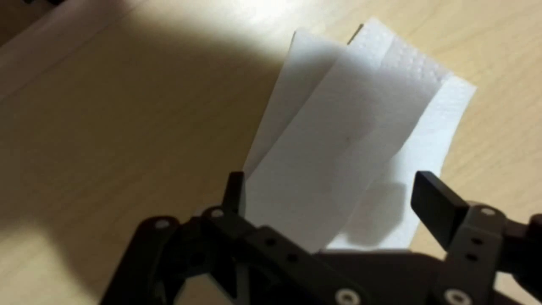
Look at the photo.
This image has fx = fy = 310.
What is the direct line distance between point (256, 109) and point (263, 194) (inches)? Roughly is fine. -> 2in
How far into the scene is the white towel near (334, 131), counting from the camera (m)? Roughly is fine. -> 0.20m
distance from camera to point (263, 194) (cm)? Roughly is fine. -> 21cm
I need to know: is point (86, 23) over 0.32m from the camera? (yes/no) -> no
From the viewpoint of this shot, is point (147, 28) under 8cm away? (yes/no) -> no
